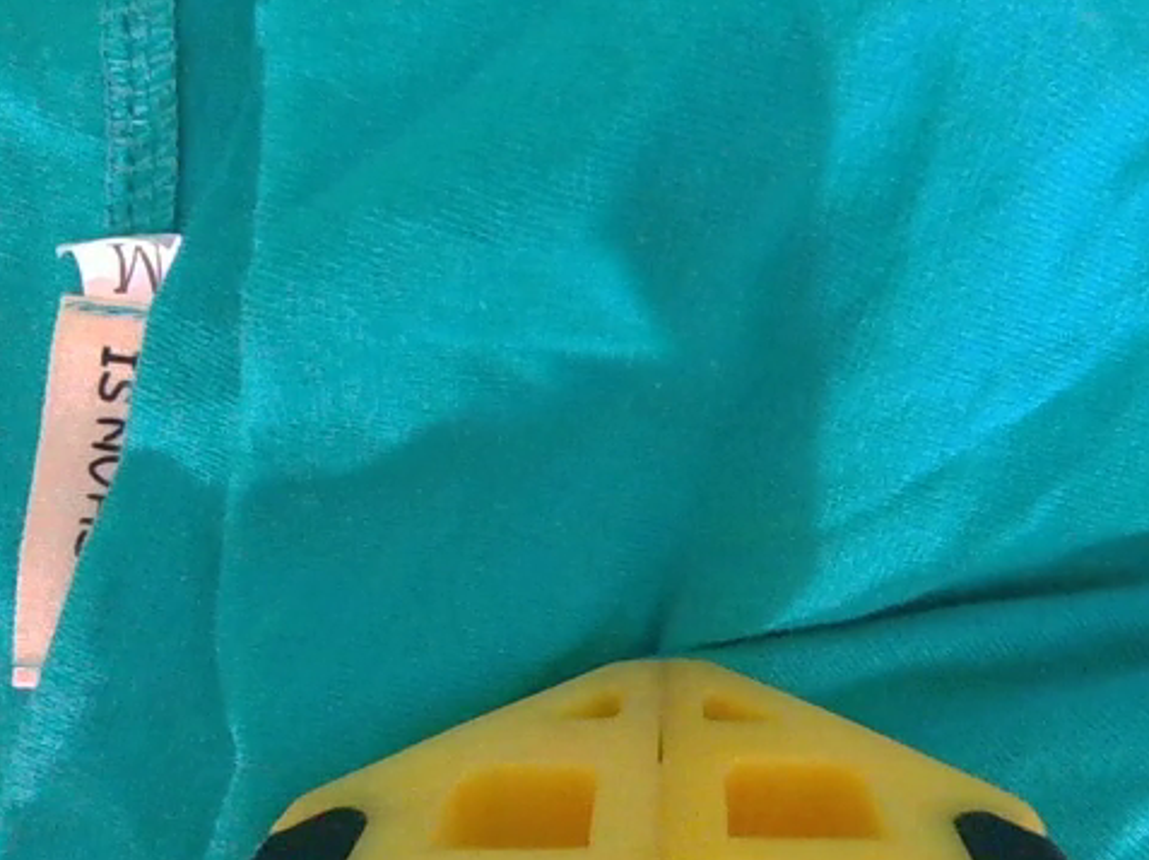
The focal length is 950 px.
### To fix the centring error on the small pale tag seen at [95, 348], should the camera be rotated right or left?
left

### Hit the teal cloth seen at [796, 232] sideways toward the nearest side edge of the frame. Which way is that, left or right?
right

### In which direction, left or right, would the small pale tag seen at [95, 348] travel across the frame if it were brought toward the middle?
right

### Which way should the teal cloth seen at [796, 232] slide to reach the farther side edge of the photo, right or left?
left

